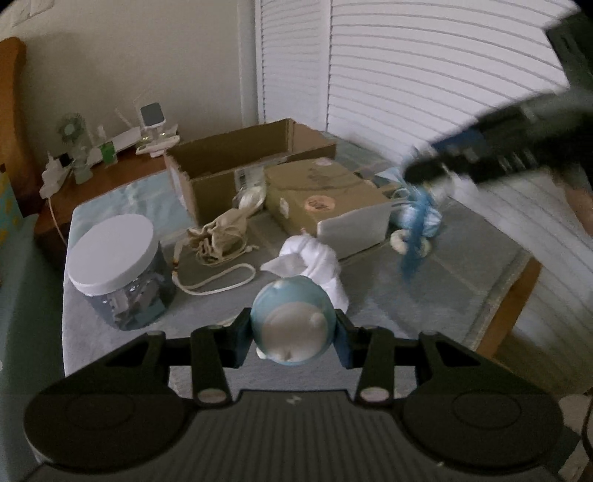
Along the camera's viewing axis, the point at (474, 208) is 15 in out.
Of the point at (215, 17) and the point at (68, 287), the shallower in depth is the point at (68, 287).
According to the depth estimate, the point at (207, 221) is 13 in from the camera.
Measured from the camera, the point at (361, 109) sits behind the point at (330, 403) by 18 in.
